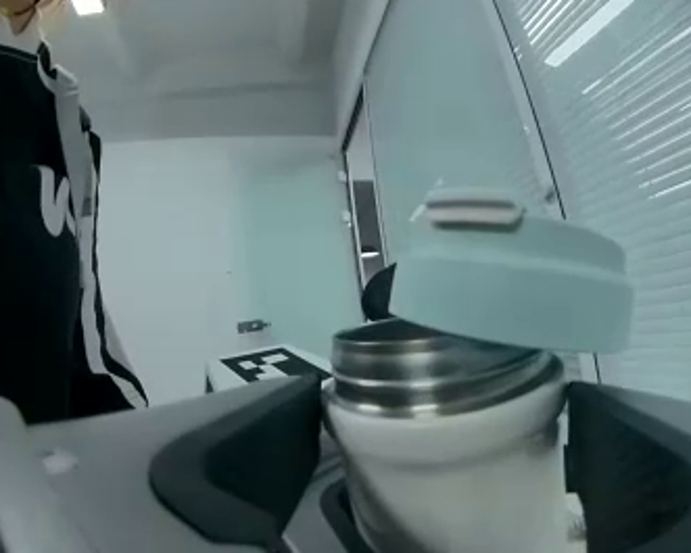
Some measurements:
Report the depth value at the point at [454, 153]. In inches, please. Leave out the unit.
31.7

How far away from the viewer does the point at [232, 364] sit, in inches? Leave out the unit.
8.2

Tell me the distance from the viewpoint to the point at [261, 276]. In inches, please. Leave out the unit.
91.8

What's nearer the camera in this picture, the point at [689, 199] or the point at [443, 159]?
point at [689, 199]

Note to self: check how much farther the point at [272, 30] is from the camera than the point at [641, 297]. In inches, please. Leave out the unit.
75.8

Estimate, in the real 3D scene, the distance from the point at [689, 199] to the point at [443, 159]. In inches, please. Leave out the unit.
27.7

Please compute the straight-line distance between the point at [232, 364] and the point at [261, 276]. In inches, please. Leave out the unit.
86.1

